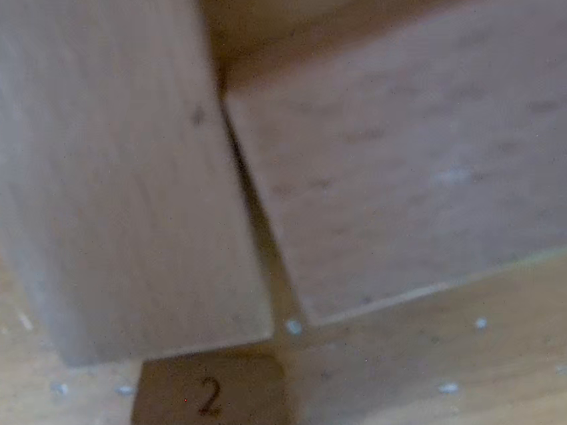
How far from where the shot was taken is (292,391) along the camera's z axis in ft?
0.266

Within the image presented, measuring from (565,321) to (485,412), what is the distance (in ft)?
0.068

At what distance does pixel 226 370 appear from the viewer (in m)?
0.072

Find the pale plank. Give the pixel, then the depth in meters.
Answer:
(211, 398), 0.068 meters

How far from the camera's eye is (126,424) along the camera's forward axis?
0.081m

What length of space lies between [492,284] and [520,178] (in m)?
0.023

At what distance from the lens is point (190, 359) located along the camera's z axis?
0.239ft

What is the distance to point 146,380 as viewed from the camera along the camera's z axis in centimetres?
6.9

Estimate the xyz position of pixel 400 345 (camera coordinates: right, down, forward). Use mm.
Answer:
(18, 21, 79)

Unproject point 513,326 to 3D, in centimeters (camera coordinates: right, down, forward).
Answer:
(3.5, 1.7, 7.9)

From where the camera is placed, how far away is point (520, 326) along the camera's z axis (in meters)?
0.080

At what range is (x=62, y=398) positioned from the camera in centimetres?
7.6

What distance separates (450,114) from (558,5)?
0.013m

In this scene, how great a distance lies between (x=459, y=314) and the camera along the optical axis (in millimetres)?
77
